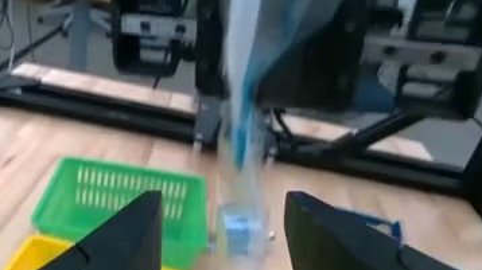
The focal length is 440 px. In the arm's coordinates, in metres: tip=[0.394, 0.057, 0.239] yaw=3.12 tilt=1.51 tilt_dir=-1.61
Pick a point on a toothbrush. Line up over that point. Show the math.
Toothbrush: at (244, 82)
Going straight down, the gripper lands: below the image
Gap right in the image ≈ 0.006 m
Gap up in the image ≈ 0.051 m
Image right, in the arm's axes = (cos(yaw), sin(yaw)) = (cos(3.12), sin(3.12)) = (-1.000, 0.022)
Image up, in the arm's axes = (-sin(yaw), cos(yaw)) = (-0.022, -1.000)
Move = gap right · image right + gap up · image up = 0.006 · (-1.000, 0.022) + 0.051 · (-0.022, -1.000) = (-0.007, -0.051) m
Goal = tip + move = (0.394, 0.057) + (-0.007, -0.051) = (0.387, 0.006) m
Distance to move = √((-0.007)² + (-0.051)²) = 0.051 m
Lined up before moving (within 0.02 m)? 0.051 ≥ 0.02, so no
